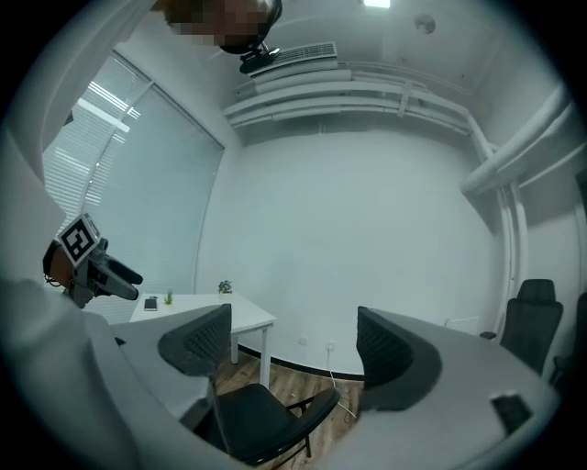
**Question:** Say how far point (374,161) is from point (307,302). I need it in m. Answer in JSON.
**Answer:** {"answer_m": 1.59}

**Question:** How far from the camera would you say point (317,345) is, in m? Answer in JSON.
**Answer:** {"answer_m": 1.11}

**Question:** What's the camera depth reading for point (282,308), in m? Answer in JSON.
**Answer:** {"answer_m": 1.26}

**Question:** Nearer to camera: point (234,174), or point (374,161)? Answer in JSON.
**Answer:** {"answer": "point (374,161)"}

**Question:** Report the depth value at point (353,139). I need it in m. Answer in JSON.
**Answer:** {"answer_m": 1.32}

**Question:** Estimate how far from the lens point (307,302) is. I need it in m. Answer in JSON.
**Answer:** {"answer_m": 1.20}

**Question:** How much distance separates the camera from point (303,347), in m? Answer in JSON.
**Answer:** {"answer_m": 1.14}

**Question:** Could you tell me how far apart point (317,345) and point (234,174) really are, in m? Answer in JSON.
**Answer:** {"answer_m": 2.22}

